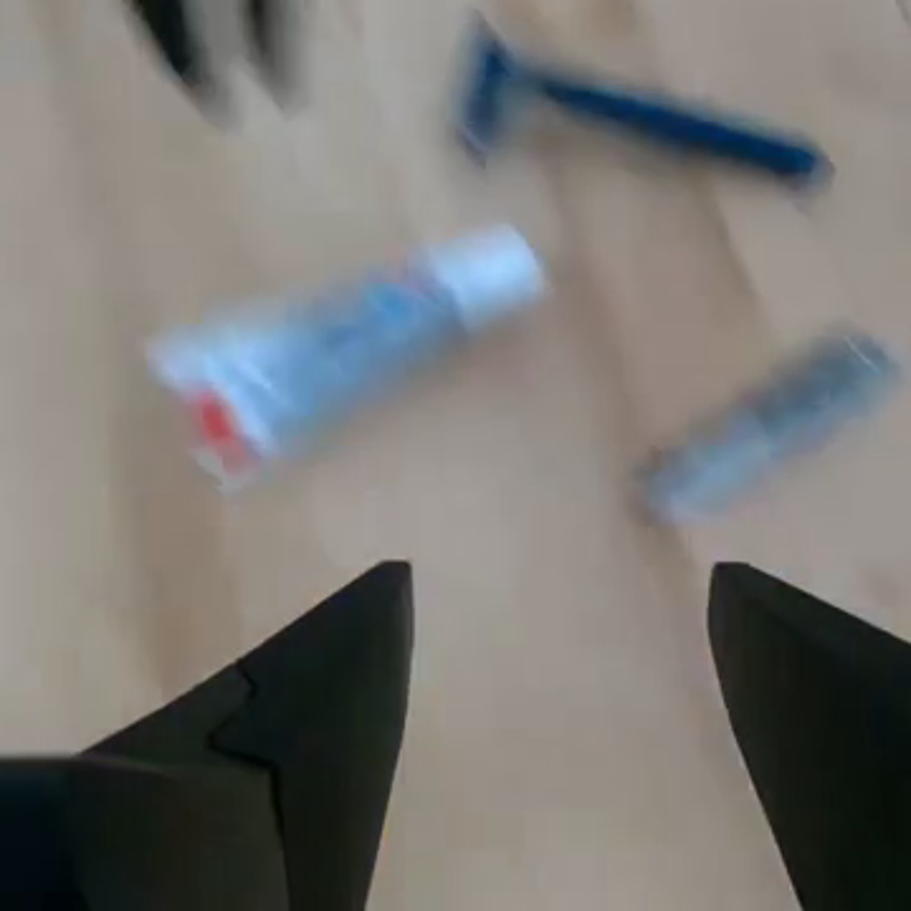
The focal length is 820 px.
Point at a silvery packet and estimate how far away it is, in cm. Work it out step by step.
Pixel: (770, 426)
Opposite edges: (741, 395), (786, 462)
Span in the image = √((786 - 741)² + (462 - 395)²) = 81 px
True span ≈ 2.3 cm
Distance = focal length × true span / span in the image = 820 × 2.3 / 81 = 23.3 cm
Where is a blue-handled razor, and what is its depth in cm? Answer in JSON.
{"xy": [636, 115], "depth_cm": 25.3}
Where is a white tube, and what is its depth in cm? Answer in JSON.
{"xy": [337, 350], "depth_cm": 20.9}
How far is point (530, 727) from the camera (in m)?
0.207
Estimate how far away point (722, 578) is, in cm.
10.2
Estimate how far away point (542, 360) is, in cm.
23.5
